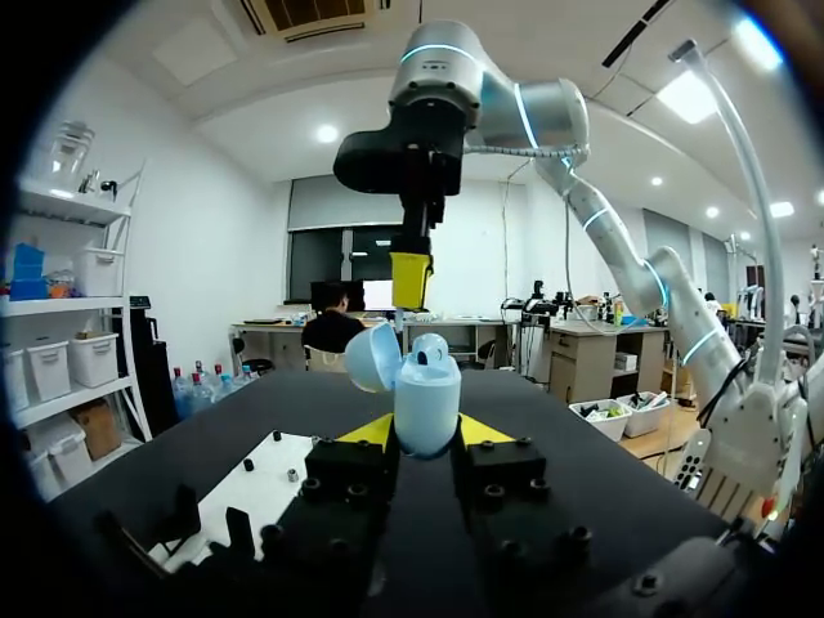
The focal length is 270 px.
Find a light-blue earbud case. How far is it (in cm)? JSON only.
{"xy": [428, 401], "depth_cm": 9.4}
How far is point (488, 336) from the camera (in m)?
2.606
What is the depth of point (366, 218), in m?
2.961
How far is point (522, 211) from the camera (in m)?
2.898
